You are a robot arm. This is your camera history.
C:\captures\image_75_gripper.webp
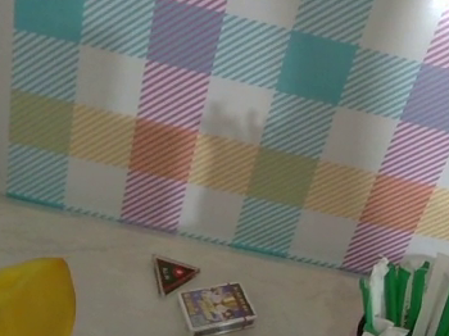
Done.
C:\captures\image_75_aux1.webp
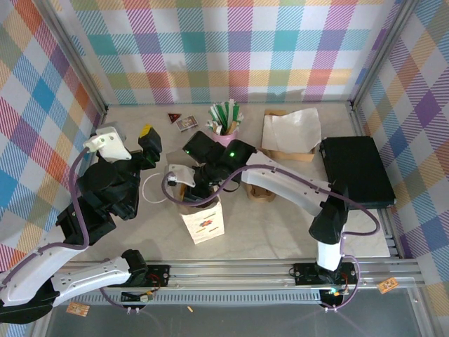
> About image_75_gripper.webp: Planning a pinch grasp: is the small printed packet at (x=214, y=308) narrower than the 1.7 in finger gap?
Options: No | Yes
No
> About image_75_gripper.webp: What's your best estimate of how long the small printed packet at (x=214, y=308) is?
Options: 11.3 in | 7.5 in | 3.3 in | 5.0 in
3.3 in
